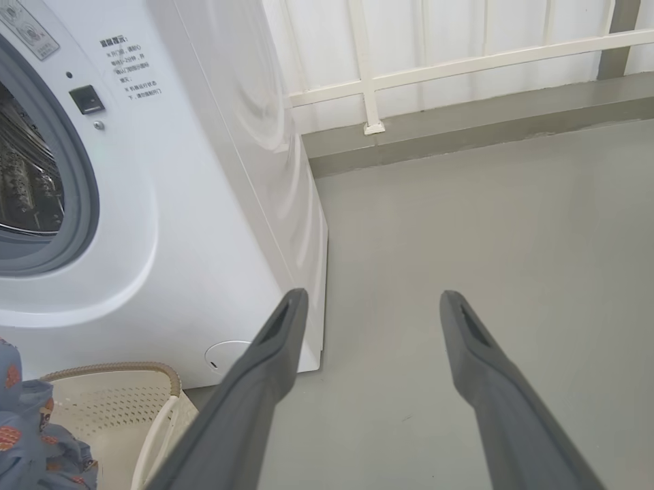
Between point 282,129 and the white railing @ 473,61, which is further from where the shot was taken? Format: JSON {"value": "white railing @ 473,61"}
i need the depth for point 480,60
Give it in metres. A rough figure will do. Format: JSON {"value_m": 0.91}
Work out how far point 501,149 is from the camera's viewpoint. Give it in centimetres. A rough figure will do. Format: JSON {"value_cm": 91}
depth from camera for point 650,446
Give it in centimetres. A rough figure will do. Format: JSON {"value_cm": 34}
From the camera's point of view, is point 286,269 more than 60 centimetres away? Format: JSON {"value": false}
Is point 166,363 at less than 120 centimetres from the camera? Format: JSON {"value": true}
